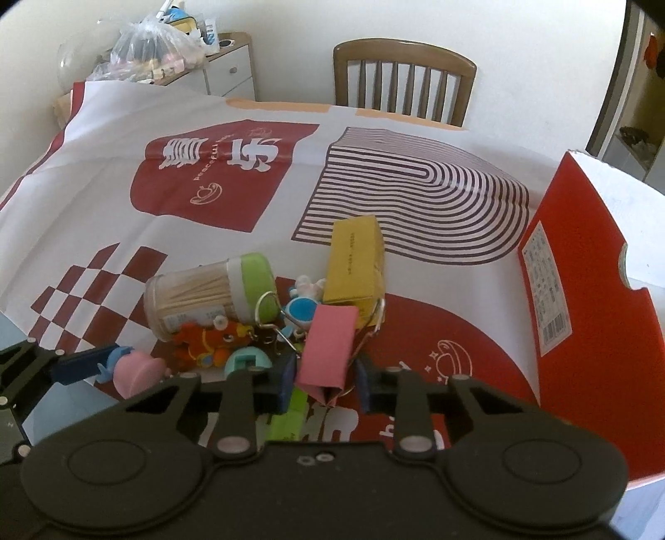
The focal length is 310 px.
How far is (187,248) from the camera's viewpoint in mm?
247

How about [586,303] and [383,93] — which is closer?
[586,303]

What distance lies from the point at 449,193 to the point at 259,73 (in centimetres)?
103.6

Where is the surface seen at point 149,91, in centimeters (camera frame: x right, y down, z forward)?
(-35.8, -39.3, 46.5)

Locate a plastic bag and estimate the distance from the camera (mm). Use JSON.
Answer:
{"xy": [154, 46], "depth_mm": 516}

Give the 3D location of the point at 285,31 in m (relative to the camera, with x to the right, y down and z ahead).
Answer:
(-0.136, -0.865, 0.793)

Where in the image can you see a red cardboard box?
[594, 299]

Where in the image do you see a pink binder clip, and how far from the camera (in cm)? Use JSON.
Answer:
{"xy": [328, 345], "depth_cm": 13.8}

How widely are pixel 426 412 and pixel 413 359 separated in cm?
12.0

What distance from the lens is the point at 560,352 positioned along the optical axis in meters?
0.15

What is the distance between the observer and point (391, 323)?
19.9 centimetres

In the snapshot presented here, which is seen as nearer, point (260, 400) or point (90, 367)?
point (260, 400)

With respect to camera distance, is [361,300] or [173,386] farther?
[361,300]

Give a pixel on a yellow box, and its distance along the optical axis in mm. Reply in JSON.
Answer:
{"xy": [353, 262], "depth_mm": 192}

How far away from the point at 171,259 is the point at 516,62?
111.4 cm

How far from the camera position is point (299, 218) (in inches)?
10.48

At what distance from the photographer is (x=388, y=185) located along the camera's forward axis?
28.5 centimetres

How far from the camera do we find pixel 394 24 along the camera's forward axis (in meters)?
0.70

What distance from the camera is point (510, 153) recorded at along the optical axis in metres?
0.34

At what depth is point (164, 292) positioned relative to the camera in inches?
6.88

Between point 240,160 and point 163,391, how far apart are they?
301 mm
